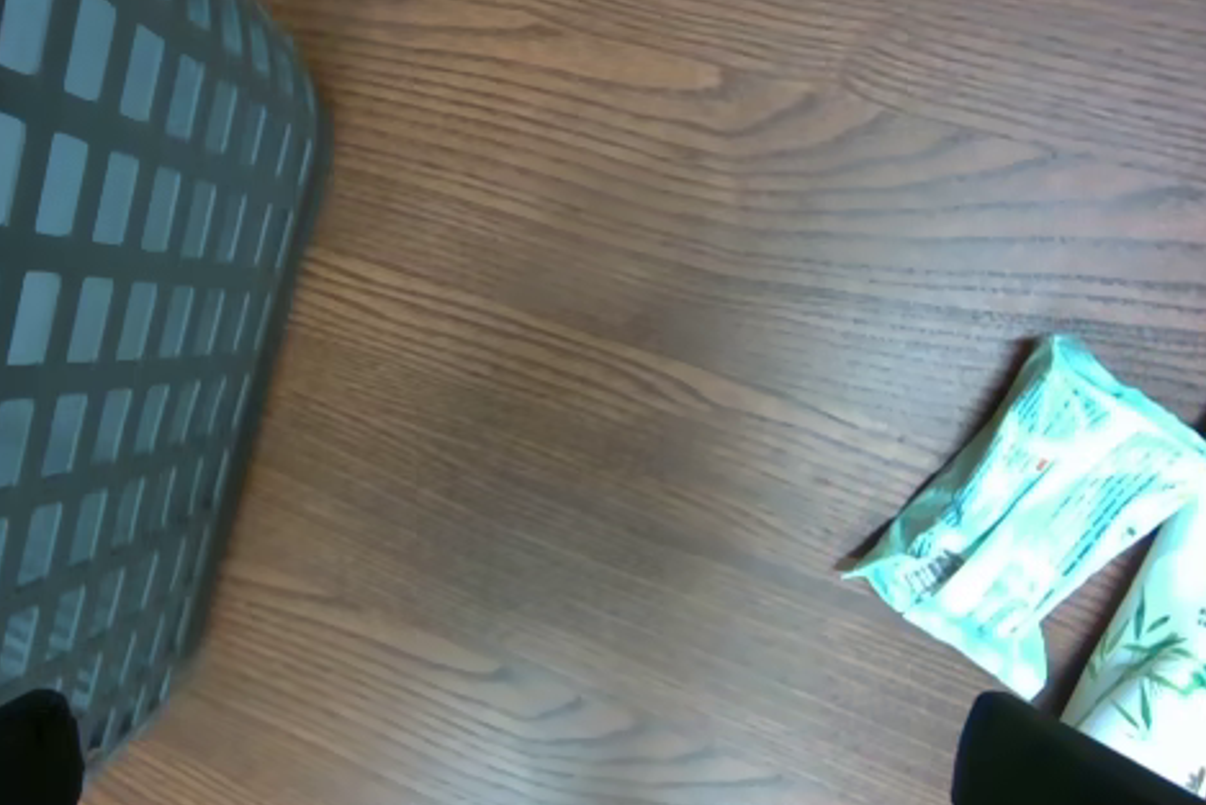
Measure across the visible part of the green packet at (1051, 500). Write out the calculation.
Physical size ≈ 11.6 cm
Endpoints: (938, 637), (1140, 394)
Size in pixels = √((1140 - 938)² + (637 - 394)²) = 316 px
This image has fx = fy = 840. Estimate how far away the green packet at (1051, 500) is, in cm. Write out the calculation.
Depth = focal length · physical size / size in pixels = 840 · 11.6 / 316 = 30.8 cm
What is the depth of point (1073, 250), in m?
0.33
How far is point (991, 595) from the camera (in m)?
0.32
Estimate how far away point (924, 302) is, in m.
0.34
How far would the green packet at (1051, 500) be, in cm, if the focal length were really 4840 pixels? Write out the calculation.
Depth = focal length · physical size / size in pixels = 4840 · 11.6 / 316 = 177.7 cm
